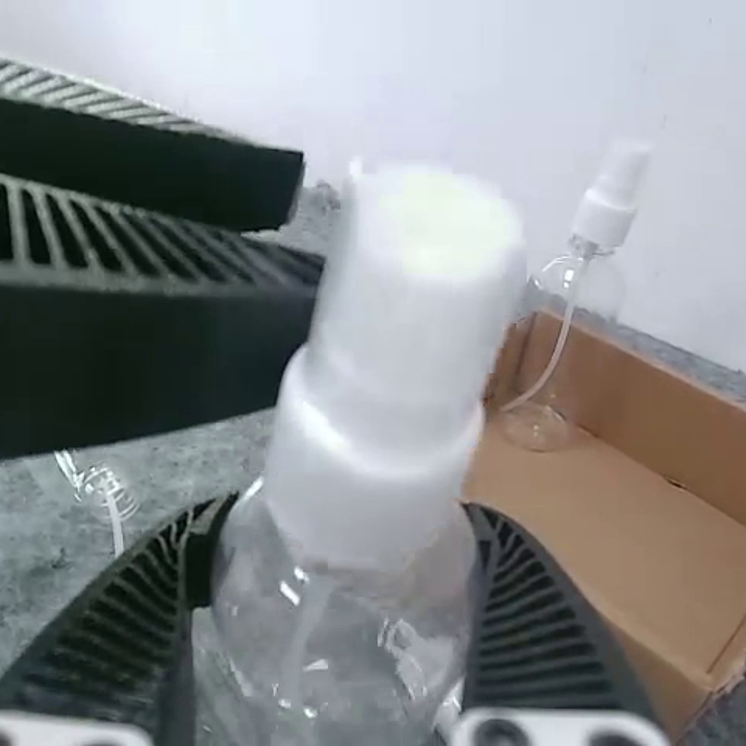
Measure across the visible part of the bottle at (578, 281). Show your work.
Actual span ≈ 14.8 cm
Opposite edges: (525, 446), (625, 142)
Span in the image = √((625 - 525)² + (446 - 142)²) = 320 px
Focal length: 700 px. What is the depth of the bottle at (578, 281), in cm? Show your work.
Depth = focal length × actual span / span in the image = 700 × 14.8 / 320 = 32.4 cm
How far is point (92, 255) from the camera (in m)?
0.068
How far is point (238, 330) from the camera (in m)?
0.075
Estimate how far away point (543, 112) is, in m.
0.473
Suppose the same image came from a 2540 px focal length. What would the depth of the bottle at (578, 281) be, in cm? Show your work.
Depth = focal length × actual span / span in the image = 2540 × 14.8 / 320 = 117.5 cm
